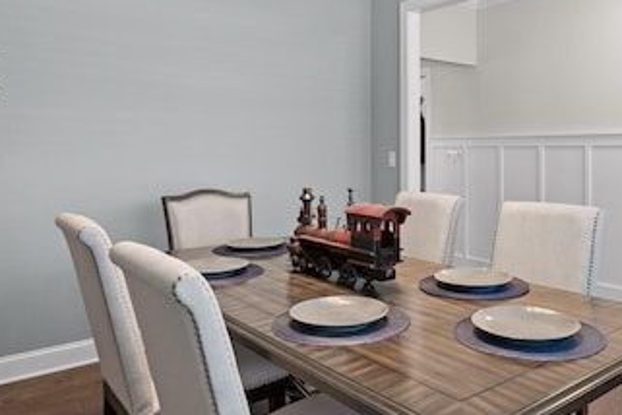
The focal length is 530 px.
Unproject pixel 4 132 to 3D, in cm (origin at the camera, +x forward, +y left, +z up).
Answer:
(302, 154, 41)

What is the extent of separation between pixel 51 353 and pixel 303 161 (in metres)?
1.88

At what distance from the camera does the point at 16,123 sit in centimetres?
304

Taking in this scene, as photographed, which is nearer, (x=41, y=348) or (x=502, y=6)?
(x=41, y=348)

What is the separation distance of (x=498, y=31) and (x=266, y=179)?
2.69 meters

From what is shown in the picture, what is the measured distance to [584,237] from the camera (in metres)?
1.91

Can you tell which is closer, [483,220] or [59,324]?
[59,324]

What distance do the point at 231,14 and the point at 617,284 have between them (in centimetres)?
346

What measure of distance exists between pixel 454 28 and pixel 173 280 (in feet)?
14.9

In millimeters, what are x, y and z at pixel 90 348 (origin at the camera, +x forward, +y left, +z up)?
(3384, 1207, -769)

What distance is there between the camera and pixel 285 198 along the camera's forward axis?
3955 millimetres

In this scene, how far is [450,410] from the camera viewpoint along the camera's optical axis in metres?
0.99

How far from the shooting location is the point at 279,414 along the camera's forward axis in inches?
63.6

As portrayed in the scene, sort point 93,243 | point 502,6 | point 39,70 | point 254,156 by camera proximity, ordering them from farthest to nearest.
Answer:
point 502,6, point 254,156, point 39,70, point 93,243

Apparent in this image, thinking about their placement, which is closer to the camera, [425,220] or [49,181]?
[425,220]

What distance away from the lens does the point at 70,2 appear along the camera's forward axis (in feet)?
10.2

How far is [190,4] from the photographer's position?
11.2 feet

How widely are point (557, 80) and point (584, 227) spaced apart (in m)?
2.83

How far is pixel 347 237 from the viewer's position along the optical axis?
72.2 inches

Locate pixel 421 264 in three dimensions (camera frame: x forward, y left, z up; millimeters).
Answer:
(2153, -459, -225)

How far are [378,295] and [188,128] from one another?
2170 mm

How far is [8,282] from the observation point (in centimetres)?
312

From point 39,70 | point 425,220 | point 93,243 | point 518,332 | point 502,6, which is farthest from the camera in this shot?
point 502,6
